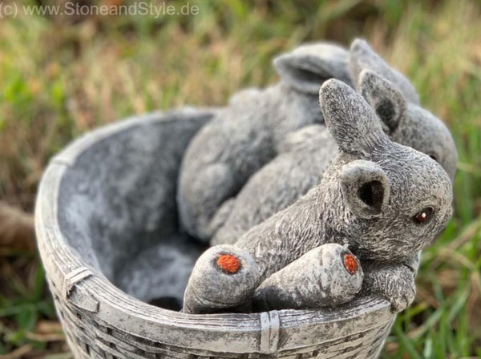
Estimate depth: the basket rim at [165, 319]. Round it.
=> 23 inches
